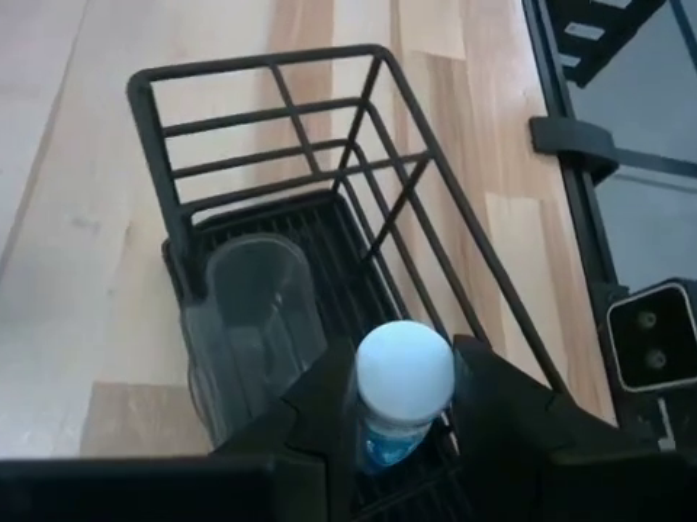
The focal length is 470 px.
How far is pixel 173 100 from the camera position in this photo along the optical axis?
0.787ft

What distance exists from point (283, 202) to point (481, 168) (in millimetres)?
119

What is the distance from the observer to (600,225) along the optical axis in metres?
0.267

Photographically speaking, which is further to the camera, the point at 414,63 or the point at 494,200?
the point at 414,63

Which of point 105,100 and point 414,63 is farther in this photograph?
point 414,63

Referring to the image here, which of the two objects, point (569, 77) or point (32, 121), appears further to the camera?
point (569, 77)

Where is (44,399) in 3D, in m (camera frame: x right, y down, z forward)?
(-0.111, 0.051, 0.173)

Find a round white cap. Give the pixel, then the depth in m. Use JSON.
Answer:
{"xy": [402, 367], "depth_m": 0.096}

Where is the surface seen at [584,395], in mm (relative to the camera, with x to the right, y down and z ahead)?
(114, 65, 221)

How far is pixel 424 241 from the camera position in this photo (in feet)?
0.783

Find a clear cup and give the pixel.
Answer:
[250, 296]

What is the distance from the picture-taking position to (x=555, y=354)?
0.227 m

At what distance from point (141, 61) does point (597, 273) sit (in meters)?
0.268

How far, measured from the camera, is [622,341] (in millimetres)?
219

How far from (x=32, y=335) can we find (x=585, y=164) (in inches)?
11.81

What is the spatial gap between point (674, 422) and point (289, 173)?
8.38 inches

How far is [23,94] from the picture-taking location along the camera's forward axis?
0.223 metres

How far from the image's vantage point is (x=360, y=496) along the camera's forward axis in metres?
0.174

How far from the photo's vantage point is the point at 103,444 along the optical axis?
0.171 metres
